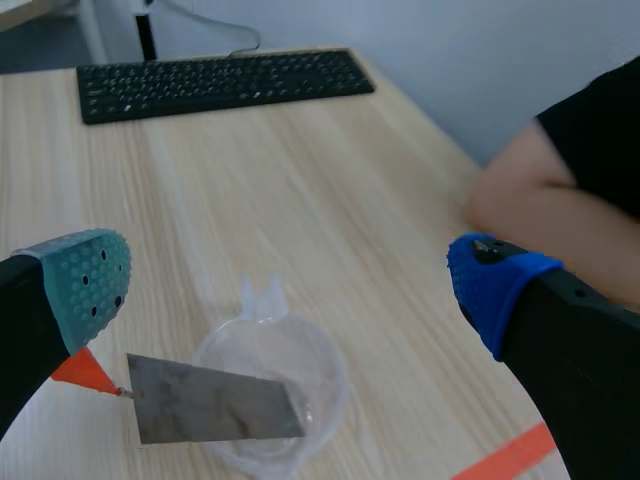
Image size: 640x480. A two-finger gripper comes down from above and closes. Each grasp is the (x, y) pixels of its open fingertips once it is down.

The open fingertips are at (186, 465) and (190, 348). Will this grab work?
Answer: Yes

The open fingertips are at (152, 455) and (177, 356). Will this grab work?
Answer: Yes

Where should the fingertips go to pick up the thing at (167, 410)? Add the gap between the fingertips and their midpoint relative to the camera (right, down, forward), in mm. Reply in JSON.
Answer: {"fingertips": [[214, 460], [215, 357]], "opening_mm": 71, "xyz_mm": [-80, 119, 278]}

